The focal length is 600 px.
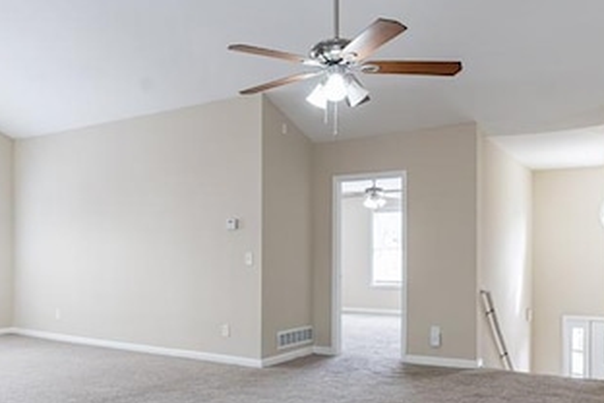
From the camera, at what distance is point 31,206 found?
28.5 feet

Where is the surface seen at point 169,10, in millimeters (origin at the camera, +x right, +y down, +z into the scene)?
(-1204, -1672, 5541)

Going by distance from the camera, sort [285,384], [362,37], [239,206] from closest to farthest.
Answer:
1. [362,37]
2. [285,384]
3. [239,206]

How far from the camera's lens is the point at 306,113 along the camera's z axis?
711cm

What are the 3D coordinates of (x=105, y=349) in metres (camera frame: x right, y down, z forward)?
(-2.54, 1.91, 7.38)

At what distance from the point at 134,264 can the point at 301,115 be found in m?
2.77

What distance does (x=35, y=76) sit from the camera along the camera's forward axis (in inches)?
278

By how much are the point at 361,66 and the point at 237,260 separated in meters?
3.61

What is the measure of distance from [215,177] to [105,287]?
230 centimetres

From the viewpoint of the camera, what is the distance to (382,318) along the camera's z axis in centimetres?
1193

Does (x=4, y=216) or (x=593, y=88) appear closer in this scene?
(x=593, y=88)

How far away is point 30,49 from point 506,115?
16.7 feet

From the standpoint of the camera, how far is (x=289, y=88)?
656 centimetres

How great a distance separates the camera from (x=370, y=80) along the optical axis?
6.35m

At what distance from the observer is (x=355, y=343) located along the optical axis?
27.1 feet

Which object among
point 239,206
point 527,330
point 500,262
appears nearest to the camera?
point 239,206

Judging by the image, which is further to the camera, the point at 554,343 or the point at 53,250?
the point at 554,343

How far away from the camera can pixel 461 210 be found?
6919 millimetres

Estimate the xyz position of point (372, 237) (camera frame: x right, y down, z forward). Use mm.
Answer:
(1438, 800, 13021)

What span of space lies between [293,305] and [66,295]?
340 centimetres

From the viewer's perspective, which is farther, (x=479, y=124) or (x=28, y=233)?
(x=28, y=233)

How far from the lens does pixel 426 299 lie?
6955 mm

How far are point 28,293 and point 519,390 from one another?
683 cm
